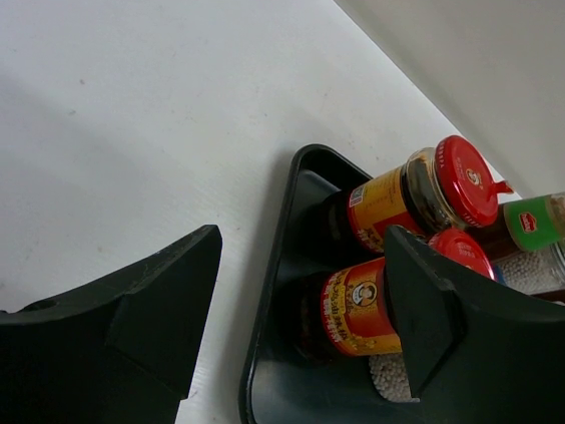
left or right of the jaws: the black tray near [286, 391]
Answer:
Left.
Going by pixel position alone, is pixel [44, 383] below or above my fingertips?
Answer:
Below.
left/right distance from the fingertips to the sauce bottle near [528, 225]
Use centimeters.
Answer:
16.5 cm to the right.
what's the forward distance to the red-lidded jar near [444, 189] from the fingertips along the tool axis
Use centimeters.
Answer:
Approx. 7.7 cm.
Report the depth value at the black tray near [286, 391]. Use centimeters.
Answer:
Approx. 26.4 cm.
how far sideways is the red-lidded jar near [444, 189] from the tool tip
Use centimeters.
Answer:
8.8 cm to the right.
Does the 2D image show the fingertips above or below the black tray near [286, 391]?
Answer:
Above.
